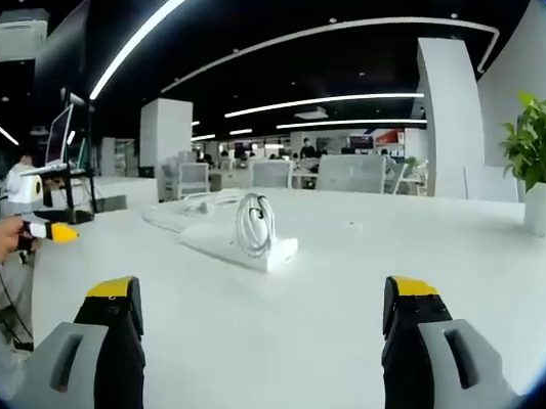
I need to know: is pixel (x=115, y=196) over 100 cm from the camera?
yep

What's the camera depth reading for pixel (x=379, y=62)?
270 cm, roughly.

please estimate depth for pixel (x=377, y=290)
Depth: 23 cm.

